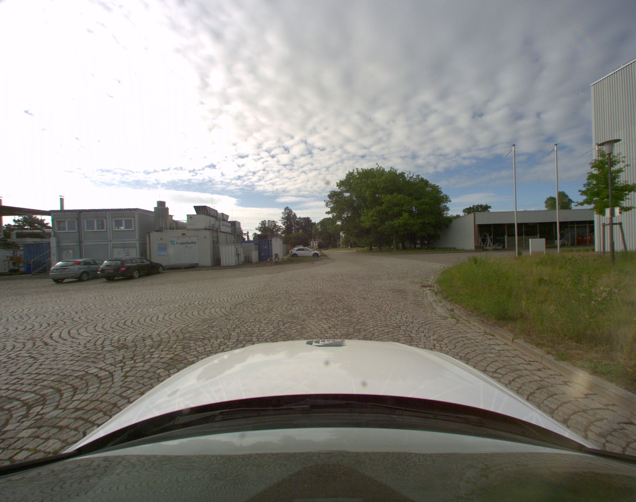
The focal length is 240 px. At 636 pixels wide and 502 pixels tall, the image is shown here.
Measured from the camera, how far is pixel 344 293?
26.7 ft

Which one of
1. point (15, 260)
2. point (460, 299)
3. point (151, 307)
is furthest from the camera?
point (15, 260)

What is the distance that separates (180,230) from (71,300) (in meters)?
15.8

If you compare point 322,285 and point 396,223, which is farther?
point 396,223

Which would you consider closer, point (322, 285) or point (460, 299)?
point (460, 299)

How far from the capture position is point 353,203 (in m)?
44.2

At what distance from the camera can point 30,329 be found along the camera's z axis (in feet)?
15.7

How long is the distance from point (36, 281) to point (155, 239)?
7906 mm

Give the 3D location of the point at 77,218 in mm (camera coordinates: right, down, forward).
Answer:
(-22669, -2849, 22003)

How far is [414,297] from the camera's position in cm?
735

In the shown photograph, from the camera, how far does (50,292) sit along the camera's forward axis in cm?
1180

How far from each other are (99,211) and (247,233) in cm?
1607

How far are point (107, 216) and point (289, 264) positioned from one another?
1733cm

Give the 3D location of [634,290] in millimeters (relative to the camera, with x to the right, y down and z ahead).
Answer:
(7930, 1016, 6039)

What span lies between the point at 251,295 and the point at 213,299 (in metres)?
1.18

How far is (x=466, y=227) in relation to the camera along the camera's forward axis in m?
37.2

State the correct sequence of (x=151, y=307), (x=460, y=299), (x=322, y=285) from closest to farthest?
1. (x=460, y=299)
2. (x=151, y=307)
3. (x=322, y=285)

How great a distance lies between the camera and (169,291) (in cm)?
911

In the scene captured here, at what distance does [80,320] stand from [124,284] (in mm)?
10258

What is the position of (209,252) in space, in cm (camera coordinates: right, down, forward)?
(-1084, 23, 2277)

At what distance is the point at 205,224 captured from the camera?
914 inches

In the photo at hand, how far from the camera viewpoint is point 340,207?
1769 inches

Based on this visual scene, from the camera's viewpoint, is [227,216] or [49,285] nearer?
[49,285]
